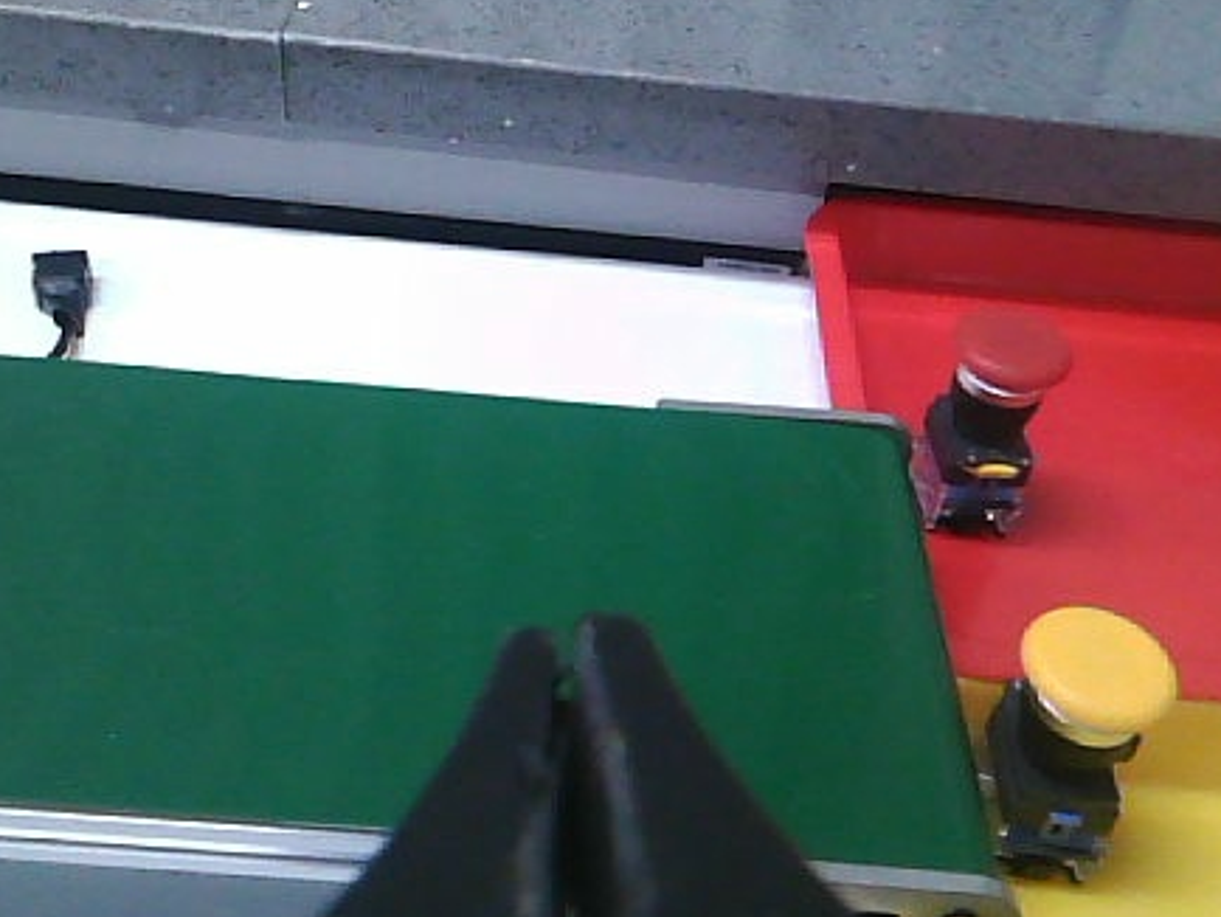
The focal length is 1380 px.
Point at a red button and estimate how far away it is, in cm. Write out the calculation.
Location: (1014, 350)
Edges: (960, 351), (1070, 351)
Apparent span = 1070 - 960 = 110 px
Physical span ≈ 3.5 cm
Depth = focal length · physical span / apparent span = 1380 · 3.5 / 110 = 43.9 cm
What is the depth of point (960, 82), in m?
0.552
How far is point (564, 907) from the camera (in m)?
0.084
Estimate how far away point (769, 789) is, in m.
0.325
